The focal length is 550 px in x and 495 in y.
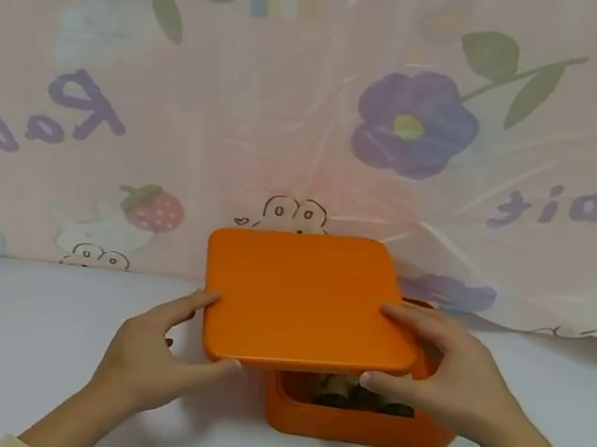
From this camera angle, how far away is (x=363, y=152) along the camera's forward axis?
1.768ft

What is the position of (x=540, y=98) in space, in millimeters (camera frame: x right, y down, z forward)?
(188, -109, 510)

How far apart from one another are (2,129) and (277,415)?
1.347ft

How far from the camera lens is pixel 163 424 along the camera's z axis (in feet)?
1.629

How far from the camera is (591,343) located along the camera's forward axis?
2.380 ft

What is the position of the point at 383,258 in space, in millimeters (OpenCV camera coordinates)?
(82, 41, 582)

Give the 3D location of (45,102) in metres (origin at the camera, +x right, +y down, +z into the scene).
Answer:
(-0.230, -0.125, 0.481)

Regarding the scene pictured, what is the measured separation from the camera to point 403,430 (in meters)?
0.541

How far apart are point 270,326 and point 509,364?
325 mm

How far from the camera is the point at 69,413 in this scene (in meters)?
0.363

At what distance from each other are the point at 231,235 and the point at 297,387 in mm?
184

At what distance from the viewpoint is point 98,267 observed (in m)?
0.662

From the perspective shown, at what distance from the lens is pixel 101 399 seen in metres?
0.375

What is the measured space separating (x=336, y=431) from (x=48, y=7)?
19.36 inches

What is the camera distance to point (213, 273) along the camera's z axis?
1.803ft

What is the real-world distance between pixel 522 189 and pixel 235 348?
31.9 centimetres

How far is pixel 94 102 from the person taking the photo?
1.613 feet
